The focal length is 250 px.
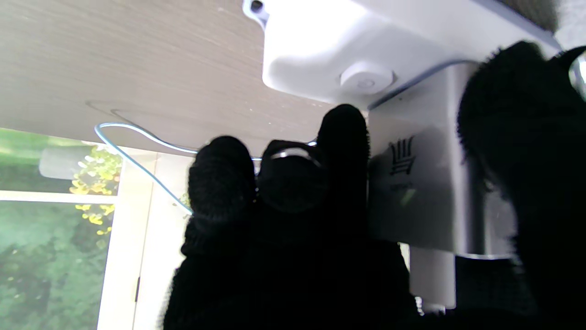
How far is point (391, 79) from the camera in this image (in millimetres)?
81

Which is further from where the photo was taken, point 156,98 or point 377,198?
point 156,98

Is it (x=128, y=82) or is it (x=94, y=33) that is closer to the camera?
(x=94, y=33)

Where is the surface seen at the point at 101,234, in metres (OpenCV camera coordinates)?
(-0.317, 0.114, 0.397)

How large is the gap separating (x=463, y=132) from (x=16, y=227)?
1.728ft

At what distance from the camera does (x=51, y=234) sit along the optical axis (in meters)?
0.36

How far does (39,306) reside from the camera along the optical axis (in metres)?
0.35

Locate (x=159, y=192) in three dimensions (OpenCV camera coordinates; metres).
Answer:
(-0.250, 0.052, 0.445)

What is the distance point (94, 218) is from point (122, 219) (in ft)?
0.12

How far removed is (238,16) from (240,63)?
0.112 feet

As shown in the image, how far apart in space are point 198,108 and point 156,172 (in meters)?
0.31

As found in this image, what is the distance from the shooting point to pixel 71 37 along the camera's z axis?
0.12 metres

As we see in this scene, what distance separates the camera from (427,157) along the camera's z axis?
0.252 ft

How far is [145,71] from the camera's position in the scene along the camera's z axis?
14.2cm

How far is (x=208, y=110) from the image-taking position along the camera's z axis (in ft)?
0.64

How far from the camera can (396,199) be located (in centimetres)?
8.6

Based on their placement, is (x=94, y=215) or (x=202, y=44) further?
(x=94, y=215)

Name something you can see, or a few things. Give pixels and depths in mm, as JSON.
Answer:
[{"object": "grey logo-marked plug", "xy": [421, 183], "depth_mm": 78}]
